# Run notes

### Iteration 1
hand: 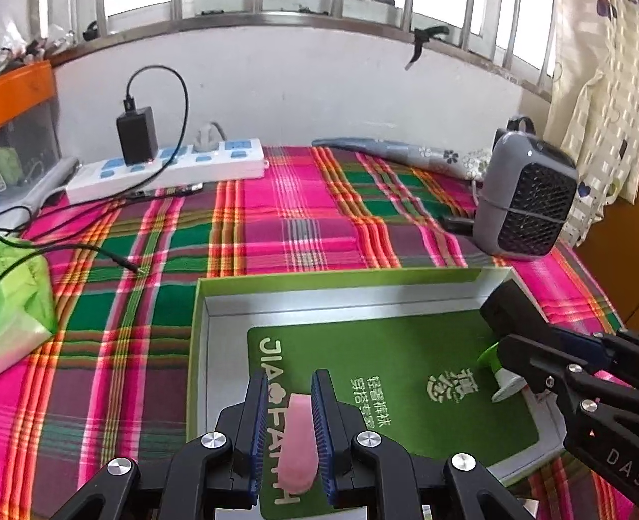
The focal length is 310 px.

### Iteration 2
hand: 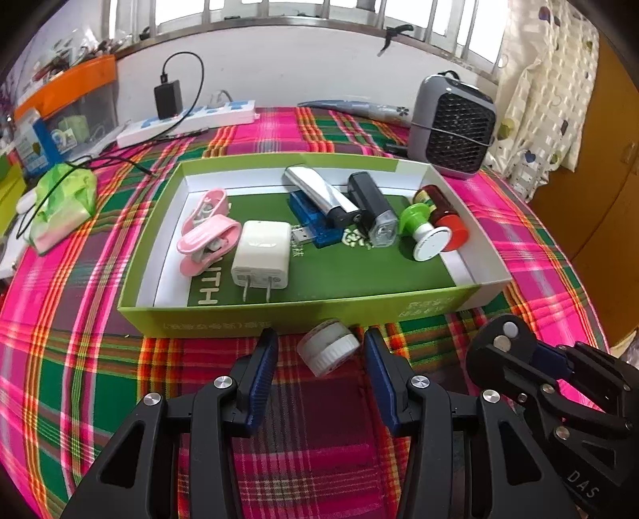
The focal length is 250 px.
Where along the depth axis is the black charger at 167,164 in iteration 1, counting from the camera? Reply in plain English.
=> The camera is 0.310 m from the black charger at 167,164 in iteration 1.

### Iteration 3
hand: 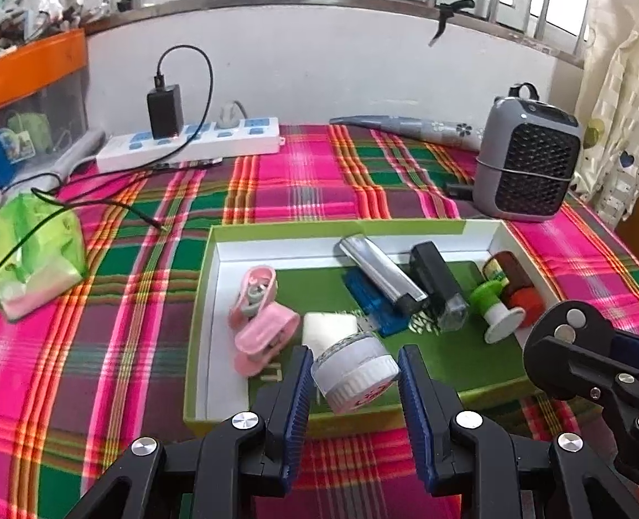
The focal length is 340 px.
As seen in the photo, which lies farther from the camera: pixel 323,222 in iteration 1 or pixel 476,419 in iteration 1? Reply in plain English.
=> pixel 323,222 in iteration 1
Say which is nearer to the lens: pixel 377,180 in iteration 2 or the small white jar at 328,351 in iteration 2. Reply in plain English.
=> The small white jar at 328,351 in iteration 2, I think.
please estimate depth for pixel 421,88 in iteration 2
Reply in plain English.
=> Maybe 0.209 m.
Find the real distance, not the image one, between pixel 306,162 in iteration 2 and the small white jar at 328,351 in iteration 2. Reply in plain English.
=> It comes to 0.163 m.
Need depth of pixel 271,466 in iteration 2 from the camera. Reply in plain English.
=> 0.089 m, roughly.
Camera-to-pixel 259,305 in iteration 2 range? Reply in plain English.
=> Depth: 0.103 m.
